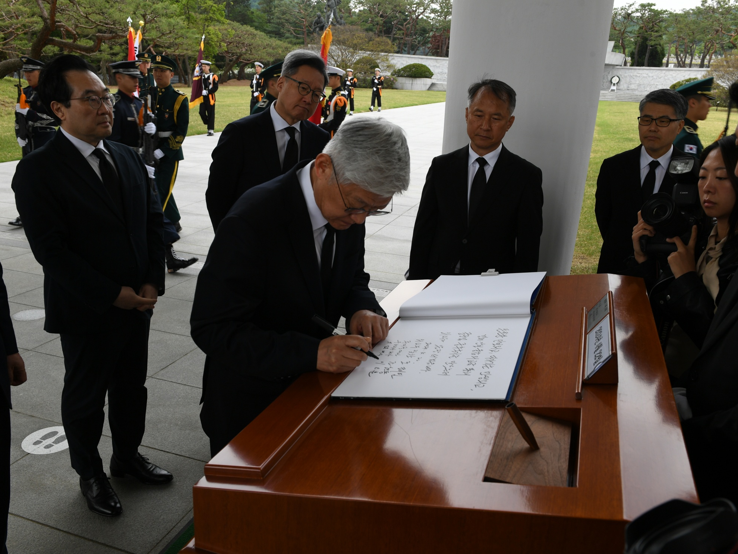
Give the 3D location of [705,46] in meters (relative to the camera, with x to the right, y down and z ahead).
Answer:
(22.26, -15.24, 36.91)

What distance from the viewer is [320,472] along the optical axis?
97cm

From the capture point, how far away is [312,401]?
4.02 ft

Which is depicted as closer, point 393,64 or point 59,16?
point 59,16

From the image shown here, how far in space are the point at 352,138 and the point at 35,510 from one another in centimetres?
195

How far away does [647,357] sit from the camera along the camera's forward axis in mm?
1352

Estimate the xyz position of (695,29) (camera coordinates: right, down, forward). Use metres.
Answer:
(21.62, -16.35, 36.92)

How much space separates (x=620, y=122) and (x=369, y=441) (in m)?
22.3

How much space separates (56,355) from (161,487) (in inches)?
59.4

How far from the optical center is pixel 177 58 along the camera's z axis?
29356 mm

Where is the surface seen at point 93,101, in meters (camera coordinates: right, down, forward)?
(-1.01, -0.64, 2.10)

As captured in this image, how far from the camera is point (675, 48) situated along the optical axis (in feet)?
132

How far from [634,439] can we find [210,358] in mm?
1130

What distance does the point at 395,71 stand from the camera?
4137 cm

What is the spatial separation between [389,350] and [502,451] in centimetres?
47

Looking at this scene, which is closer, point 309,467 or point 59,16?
point 309,467

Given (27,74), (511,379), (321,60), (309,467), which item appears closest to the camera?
(309,467)

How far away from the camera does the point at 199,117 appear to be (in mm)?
18916

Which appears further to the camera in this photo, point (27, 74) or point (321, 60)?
point (27, 74)

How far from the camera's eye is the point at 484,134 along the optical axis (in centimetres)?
274

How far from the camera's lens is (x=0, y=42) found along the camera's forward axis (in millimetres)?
19166

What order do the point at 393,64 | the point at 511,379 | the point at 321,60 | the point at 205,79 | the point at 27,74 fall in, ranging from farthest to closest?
the point at 393,64
the point at 205,79
the point at 27,74
the point at 321,60
the point at 511,379

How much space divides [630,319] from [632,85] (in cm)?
3954
